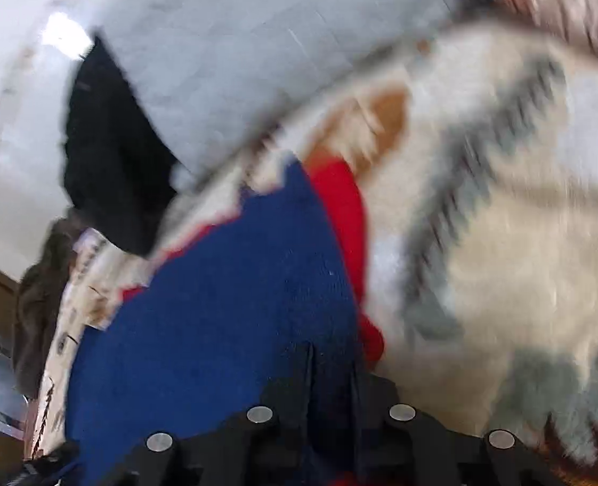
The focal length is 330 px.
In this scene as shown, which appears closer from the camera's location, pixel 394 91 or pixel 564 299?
pixel 564 299

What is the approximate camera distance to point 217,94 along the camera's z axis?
343 millimetres

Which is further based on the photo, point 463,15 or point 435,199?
point 463,15

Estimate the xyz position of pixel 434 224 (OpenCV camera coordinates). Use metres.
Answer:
(0.070, -0.010, 0.162)

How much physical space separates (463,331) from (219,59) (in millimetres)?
362

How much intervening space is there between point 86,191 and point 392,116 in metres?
0.479

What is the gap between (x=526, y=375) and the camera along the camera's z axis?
0.294 feet

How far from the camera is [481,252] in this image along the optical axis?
0.134m

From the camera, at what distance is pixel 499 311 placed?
112 mm

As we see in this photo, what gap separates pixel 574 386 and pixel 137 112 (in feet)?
1.704

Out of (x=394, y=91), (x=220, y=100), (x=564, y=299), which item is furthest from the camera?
(x=220, y=100)

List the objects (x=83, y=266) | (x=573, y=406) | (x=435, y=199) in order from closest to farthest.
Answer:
(x=573, y=406) → (x=435, y=199) → (x=83, y=266)

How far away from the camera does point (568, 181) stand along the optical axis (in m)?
0.108

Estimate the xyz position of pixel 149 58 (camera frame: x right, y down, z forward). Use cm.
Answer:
(-19.8, -24.2, 34.8)

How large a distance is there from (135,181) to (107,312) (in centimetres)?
20.2

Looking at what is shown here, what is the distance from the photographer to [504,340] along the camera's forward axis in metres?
0.103

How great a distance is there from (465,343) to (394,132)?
6.54 inches

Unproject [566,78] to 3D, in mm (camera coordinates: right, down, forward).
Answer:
(163, -109, 134)

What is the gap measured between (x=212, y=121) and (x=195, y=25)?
132 millimetres

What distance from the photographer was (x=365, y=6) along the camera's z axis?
280 millimetres

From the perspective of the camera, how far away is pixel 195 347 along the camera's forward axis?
188 mm

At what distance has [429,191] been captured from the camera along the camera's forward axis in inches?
6.95
